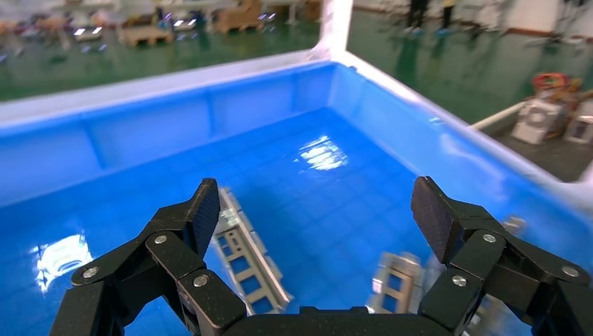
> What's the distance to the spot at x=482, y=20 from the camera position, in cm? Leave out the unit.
487.6
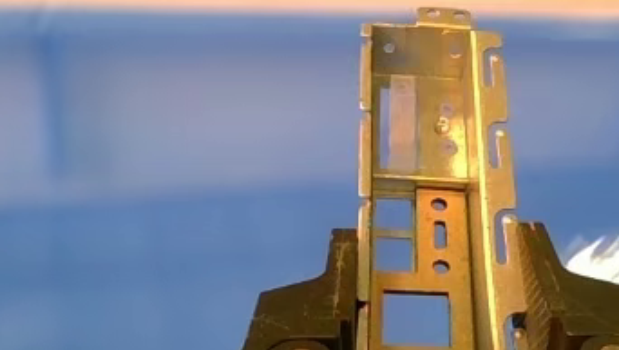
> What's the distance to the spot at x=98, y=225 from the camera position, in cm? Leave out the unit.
27.1
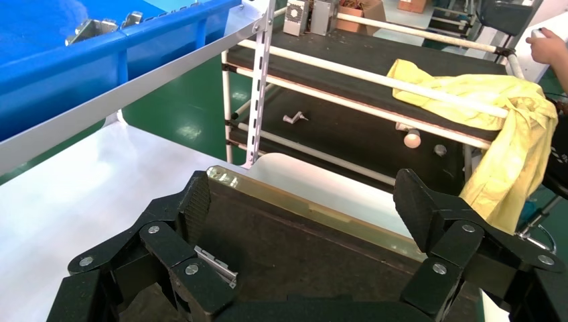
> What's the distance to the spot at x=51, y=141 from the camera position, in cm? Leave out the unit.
22.2
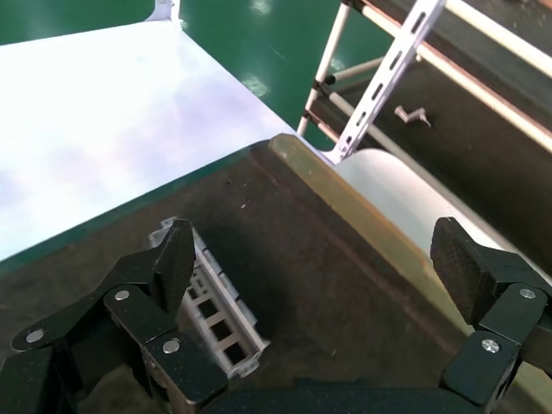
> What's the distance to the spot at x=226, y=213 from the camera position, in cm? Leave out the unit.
37.0
